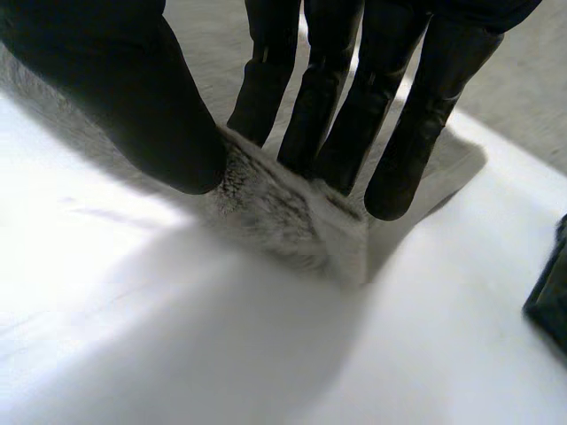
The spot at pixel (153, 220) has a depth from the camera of 5.9 in.
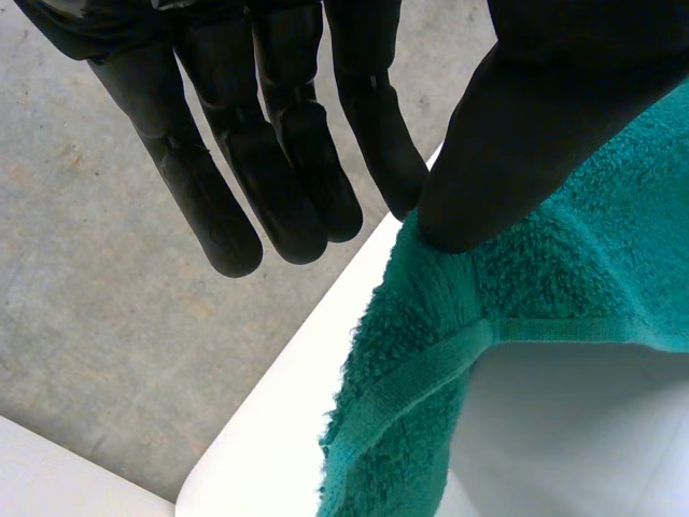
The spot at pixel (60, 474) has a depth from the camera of 20.5 in.
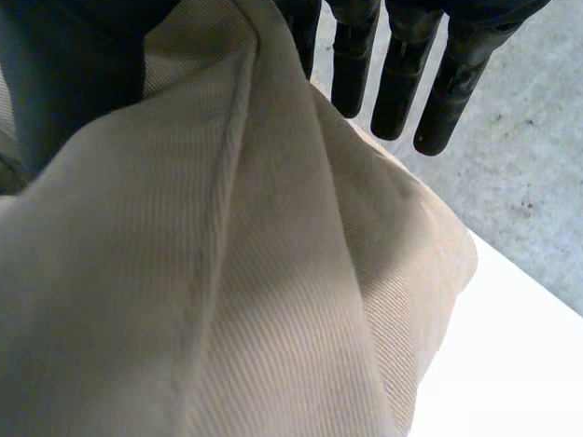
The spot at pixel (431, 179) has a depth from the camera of 23.2 in.
